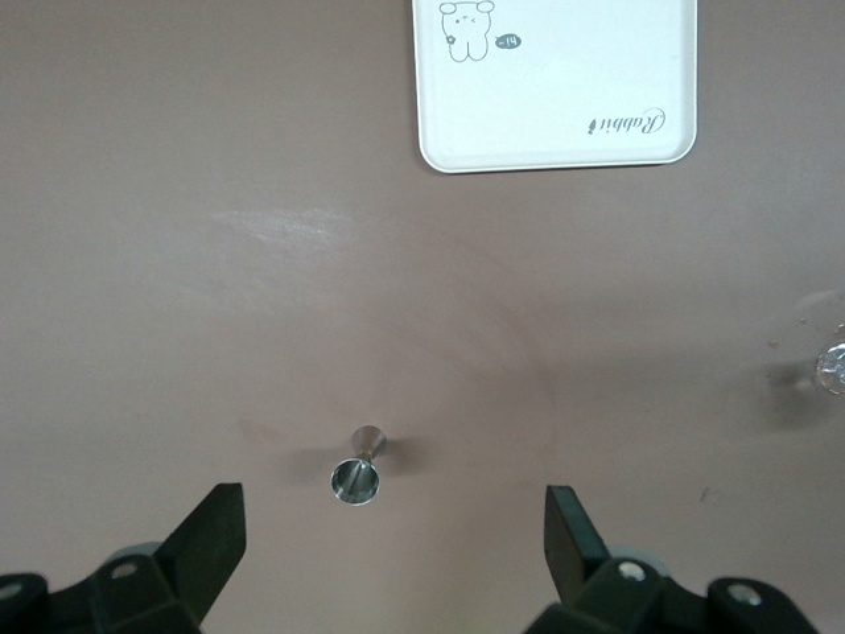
How far must I translate sideways so my jaws align with the jigger @ (353, 476)? Roughly is fine.
Answer: Left by 6cm.
How far away along the pointing direction is the jigger @ (353, 476) from the gripper fingertips? Roughly is fine.
Answer: 34cm.
